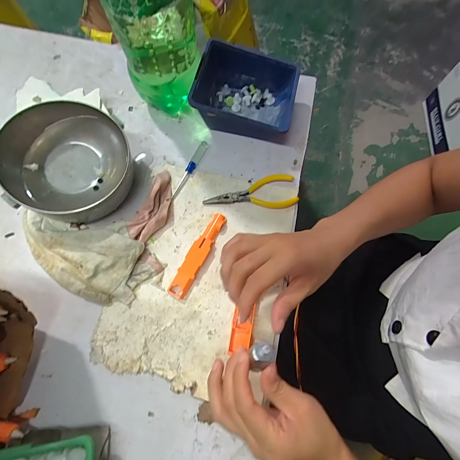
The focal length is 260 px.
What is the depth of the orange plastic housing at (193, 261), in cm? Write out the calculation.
Edges: (221, 214), (174, 296)
True span across the view ~ 12.2 cm
Span in pixels = sqrt((221 - 174)**2 + (296 - 214)**2) = 95 px
Depth = focal length * true span / span in pixels = 260 * 12.2 / 95 = 33.4 cm
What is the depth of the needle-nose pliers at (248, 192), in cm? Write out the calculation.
Edges: (203, 200), (298, 200)
True span across the view ~ 13.3 cm
Span in pixels = 298 - 203 = 95 px
Depth = focal length * true span / span in pixels = 260 * 13.3 / 95 = 36.4 cm
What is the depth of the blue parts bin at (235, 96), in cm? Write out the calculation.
Edges: (193, 81), (293, 111)
True span across the view ~ 15.6 cm
Span in pixels = sqrt((293 - 193)**2 + (111 - 81)**2) = 104 px
Depth = focal length * true span / span in pixels = 260 * 15.6 / 104 = 39.0 cm
